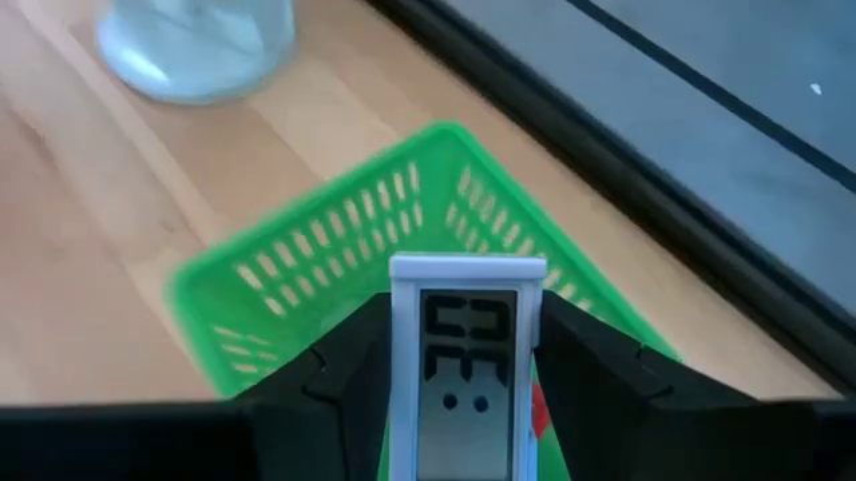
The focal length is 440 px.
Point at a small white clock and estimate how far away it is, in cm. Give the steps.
Position in the image: (464, 295)
Endpoints: (392, 367), (532, 368)
Size in the image = sqrt((532 - 392)^2 + (368 - 367)^2) = 140 px
True size ≈ 2.9 cm
Distance from the camera = focal length * true size / size in the image = 440 * 2.9 / 140 = 9.1 cm
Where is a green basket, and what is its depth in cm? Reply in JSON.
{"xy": [432, 199], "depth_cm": 18.0}
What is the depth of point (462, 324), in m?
0.091
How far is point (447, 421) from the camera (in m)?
0.090
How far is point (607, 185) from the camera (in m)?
0.212
